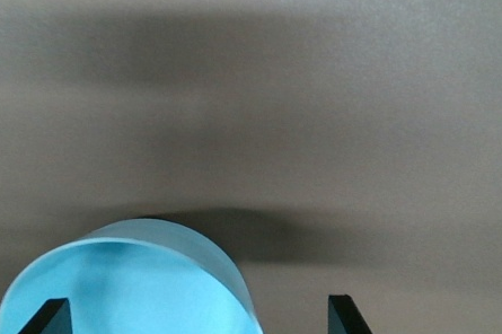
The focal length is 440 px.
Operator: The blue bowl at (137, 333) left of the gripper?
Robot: yes
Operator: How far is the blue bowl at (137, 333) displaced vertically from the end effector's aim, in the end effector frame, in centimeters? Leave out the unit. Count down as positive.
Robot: +4.8
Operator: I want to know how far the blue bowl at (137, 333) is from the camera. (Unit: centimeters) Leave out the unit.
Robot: 23.5
